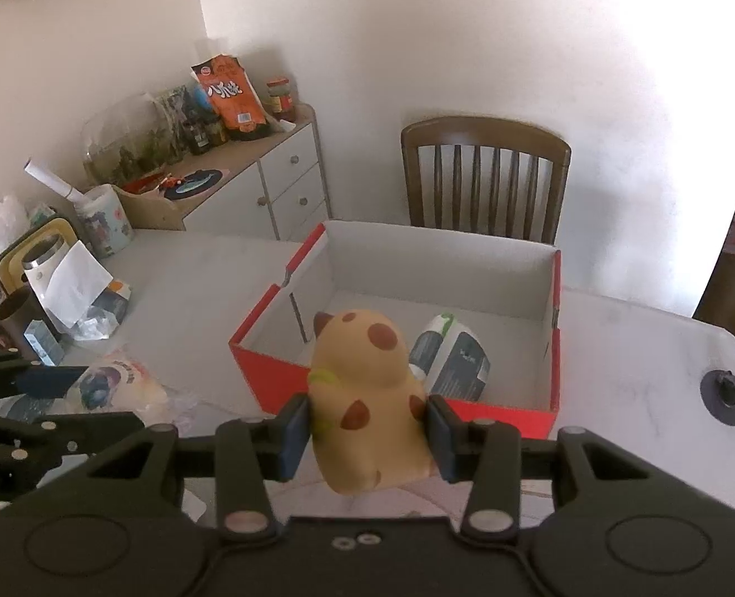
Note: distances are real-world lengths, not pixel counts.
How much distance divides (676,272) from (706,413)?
3.054 feet

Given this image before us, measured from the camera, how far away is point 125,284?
1.964 ft

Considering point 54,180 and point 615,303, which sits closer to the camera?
point 615,303

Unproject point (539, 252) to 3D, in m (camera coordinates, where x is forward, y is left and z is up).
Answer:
(0.414, -0.182, 0.050)

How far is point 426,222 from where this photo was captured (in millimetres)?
1230

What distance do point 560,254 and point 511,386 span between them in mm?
148

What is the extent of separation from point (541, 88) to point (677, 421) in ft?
2.84

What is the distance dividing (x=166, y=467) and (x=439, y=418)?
7.6 centimetres

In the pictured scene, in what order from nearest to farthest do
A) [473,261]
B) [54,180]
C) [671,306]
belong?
[473,261] → [54,180] → [671,306]

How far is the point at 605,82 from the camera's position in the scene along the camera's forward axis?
0.80m

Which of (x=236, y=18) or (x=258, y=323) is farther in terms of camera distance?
(x=236, y=18)

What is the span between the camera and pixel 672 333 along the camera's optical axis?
1.402 ft

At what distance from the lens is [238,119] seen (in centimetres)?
102.3

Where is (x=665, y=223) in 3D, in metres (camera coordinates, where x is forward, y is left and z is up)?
(0.960, -0.860, 0.221)

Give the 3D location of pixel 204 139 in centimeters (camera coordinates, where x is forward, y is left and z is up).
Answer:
(103.6, 45.5, 44.5)

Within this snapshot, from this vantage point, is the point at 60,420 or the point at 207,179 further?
the point at 207,179

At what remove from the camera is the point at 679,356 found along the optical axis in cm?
40.1

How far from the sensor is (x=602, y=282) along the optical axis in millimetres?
1173

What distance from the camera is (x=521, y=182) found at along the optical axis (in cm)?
104.5

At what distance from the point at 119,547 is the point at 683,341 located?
57.5cm

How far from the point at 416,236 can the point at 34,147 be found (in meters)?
0.85

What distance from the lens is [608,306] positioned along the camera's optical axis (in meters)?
0.48

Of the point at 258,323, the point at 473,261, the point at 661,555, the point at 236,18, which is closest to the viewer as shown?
the point at 661,555
